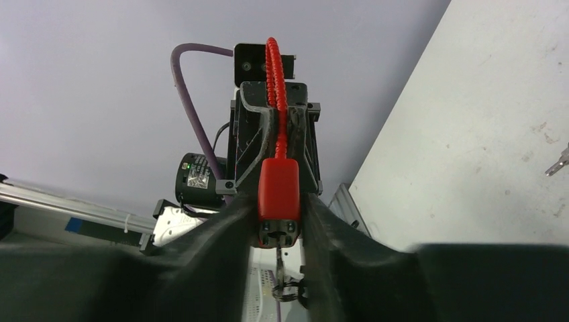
In this wrist-cam shot, is the key seen at column 563, row 160 right of the fingers? Write 1 for yes and 0 for no.
=> 1
Quick check: fingertips to the key seen at column 563, row 160, along the approach axis, how far, in metres? A rough figure will do. Just the number.
=> 0.12
